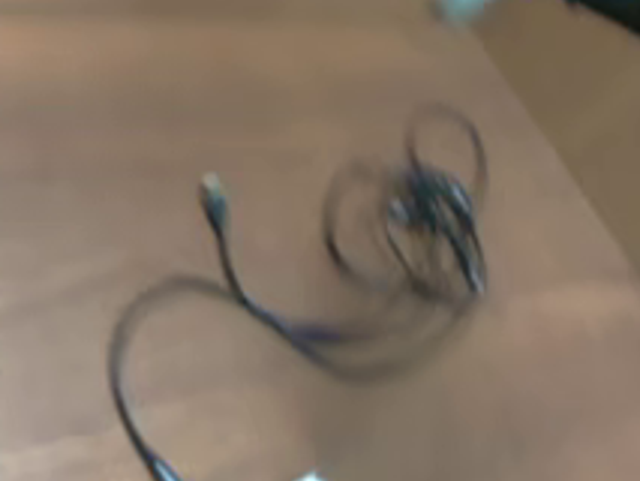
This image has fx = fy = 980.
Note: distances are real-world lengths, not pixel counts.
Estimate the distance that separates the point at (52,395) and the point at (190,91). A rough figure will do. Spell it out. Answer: Thirty-five centimetres.
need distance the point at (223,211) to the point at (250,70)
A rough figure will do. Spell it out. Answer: Nineteen centimetres.
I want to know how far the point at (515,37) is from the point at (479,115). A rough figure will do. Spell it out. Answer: Thirteen centimetres.
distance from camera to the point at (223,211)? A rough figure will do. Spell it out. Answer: Eighty-three centimetres.
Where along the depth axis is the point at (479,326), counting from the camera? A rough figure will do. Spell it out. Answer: Ninety-three centimetres.
